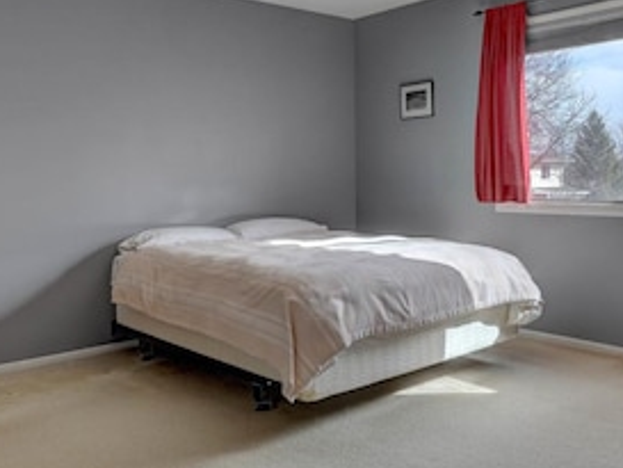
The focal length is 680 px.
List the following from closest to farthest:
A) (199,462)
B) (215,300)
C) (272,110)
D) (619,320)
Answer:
1. (199,462)
2. (215,300)
3. (619,320)
4. (272,110)

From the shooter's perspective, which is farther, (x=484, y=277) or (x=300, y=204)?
(x=300, y=204)

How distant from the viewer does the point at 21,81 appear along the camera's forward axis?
419 cm

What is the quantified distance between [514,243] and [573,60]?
1.31 metres

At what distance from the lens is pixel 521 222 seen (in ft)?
15.1

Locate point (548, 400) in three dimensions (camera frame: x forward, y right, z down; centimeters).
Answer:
(335, 118, 81)

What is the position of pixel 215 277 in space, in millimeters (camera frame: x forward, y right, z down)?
(3511, -470, 205)

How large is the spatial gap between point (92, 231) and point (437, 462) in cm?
278

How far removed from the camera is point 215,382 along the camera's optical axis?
3.89 meters

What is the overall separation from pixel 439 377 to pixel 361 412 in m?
0.68

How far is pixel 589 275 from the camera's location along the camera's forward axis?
4.21 meters

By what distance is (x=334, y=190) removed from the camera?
579 centimetres

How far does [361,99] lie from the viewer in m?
5.79

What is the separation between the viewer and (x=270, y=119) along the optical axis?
5.34m

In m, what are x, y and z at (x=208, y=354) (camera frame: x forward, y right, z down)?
(3.66, -0.52, 0.61)

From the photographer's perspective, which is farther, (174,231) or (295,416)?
(174,231)

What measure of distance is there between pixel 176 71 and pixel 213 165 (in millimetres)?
724

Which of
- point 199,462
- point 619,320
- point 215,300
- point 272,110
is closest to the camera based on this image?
point 199,462

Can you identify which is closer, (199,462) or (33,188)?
(199,462)

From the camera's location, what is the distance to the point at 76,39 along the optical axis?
172 inches

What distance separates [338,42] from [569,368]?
3.30 meters

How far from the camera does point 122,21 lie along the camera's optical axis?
455 cm

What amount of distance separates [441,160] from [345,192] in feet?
3.44
